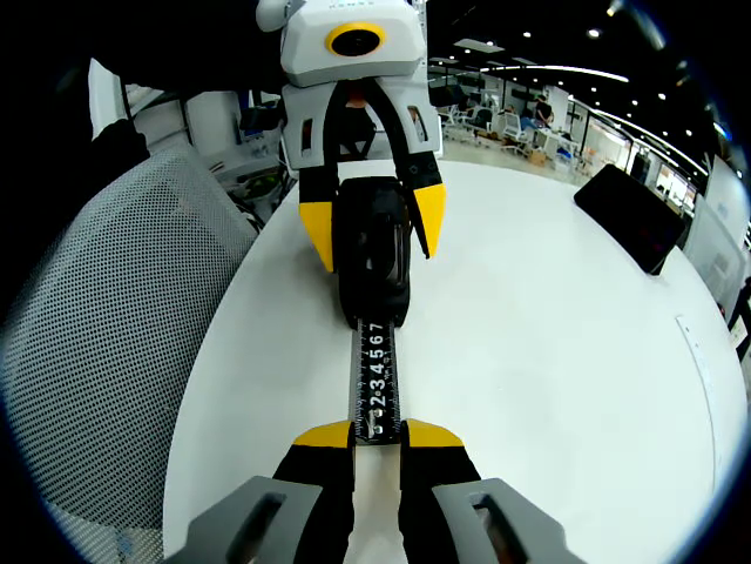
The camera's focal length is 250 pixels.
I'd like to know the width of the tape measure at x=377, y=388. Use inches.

0.9 inches

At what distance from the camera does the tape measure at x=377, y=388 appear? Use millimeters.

130 millimeters

